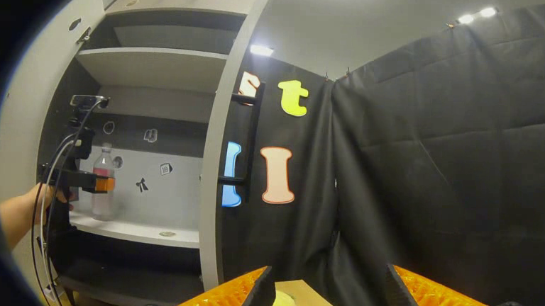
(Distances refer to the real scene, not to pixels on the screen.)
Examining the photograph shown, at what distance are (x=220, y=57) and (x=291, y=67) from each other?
0.842 m

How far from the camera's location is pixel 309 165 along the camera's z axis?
1.094m

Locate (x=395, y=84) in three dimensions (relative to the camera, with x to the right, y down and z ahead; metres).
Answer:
(0.514, -0.357, 0.841)

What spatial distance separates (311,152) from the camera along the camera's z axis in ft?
3.668

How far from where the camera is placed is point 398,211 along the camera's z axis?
720mm

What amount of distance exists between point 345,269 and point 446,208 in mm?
597

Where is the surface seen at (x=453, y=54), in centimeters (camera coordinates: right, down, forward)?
(64.9, -46.7, 58.8)

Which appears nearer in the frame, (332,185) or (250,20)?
(250,20)

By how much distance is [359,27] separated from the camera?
1552 millimetres

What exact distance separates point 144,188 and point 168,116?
0.872 feet

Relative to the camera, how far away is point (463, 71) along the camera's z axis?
54.7cm

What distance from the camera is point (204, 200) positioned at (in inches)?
7.97

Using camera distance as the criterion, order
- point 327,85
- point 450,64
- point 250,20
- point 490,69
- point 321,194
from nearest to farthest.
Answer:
point 250,20 → point 490,69 → point 450,64 → point 321,194 → point 327,85

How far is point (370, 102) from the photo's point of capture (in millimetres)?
963

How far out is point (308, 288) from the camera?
78.0cm

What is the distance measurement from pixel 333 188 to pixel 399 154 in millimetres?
399

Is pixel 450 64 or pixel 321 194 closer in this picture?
pixel 450 64

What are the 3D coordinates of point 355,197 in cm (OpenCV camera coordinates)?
(36.3, 22.2, 92.8)

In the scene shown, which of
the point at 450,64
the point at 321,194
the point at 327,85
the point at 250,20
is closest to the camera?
the point at 250,20

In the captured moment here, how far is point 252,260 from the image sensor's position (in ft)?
2.876

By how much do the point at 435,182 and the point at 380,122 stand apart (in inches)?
15.56

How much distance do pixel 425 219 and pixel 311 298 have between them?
545mm

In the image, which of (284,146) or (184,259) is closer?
(184,259)
